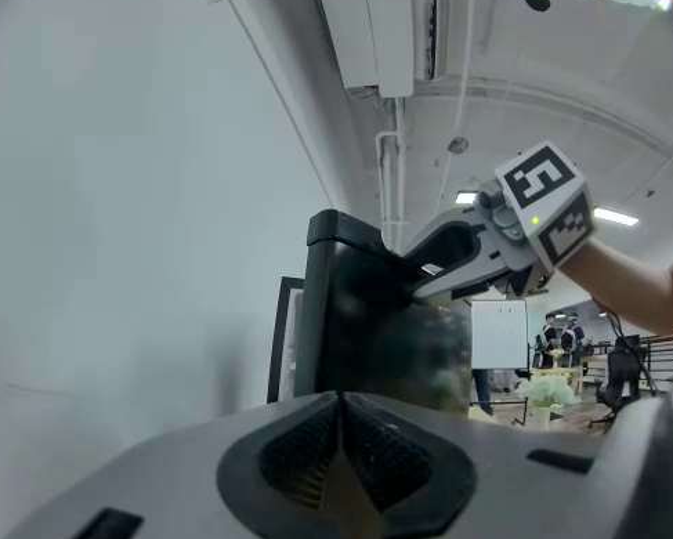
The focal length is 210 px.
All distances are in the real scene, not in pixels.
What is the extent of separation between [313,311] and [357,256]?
0.207 ft

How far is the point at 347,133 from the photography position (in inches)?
80.74

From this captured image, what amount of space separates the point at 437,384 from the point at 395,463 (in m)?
0.189

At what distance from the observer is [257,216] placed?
0.723m

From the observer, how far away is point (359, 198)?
3026 millimetres

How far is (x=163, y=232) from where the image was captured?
0.372 meters

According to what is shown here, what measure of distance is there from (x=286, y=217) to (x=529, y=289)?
916 mm

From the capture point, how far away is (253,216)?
69.7cm

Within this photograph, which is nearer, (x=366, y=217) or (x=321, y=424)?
(x=321, y=424)

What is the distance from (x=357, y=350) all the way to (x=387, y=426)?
0.091m

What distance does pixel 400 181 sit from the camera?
2.044 m

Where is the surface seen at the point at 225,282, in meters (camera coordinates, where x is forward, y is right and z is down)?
(0.558, -0.318, 0.034)

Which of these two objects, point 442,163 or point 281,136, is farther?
point 442,163

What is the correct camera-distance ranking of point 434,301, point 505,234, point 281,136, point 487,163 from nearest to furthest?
1. point 505,234
2. point 434,301
3. point 281,136
4. point 487,163

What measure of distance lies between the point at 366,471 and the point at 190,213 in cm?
57.3

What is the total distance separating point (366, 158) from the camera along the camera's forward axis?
2.506 meters

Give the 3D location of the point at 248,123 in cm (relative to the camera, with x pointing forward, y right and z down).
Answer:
(63.9, -31.0, -52.4)

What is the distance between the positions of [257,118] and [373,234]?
2.653 feet

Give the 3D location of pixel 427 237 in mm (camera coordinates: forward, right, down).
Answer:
(237, 109, -40)

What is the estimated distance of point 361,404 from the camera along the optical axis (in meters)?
0.090

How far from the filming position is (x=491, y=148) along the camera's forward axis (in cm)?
207.7

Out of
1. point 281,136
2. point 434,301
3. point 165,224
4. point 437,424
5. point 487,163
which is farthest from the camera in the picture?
point 487,163

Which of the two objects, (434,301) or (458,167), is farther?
(458,167)
